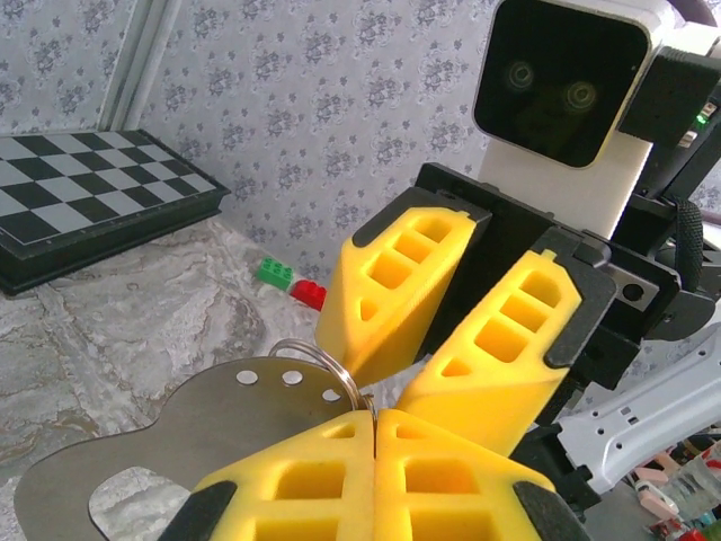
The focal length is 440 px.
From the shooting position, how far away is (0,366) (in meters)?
0.35

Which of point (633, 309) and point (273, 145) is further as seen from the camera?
point (273, 145)

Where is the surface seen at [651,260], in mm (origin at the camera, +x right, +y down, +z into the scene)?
(95, -3, 145)

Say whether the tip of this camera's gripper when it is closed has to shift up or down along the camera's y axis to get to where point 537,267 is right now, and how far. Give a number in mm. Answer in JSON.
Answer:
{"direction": "up", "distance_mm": 36}

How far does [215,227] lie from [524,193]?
0.60 meters

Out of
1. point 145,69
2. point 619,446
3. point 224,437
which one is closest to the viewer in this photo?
point 224,437

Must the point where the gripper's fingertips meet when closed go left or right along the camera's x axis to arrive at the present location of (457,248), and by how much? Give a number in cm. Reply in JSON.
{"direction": "right", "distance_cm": 2.5}

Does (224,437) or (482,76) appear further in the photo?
(482,76)

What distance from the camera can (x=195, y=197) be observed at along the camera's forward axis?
63.1 cm

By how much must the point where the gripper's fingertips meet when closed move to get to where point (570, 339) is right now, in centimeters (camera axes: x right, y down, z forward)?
(4.8, -1.8, 1.3)

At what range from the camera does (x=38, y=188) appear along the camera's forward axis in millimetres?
466

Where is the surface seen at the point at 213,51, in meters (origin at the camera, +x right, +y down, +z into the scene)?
(-0.242, -0.349, 0.696)

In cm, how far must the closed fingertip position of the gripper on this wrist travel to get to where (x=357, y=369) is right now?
1.7

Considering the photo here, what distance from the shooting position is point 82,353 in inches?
15.55

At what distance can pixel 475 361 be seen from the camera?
3.93 inches

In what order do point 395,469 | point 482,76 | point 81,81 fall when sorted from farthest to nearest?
point 81,81, point 482,76, point 395,469

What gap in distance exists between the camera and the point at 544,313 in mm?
112

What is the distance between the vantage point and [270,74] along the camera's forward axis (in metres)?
0.69

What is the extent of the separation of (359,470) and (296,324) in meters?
0.55

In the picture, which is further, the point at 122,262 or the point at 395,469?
the point at 122,262

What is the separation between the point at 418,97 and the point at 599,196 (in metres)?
0.57

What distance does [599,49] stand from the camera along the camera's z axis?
4.51 inches

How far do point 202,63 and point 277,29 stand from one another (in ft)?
0.46

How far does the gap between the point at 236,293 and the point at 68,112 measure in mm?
409

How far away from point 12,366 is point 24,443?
0.230 ft

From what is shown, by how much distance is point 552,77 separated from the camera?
0.409ft

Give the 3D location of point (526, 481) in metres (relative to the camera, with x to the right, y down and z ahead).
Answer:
(0.023, 0.030, 0.063)
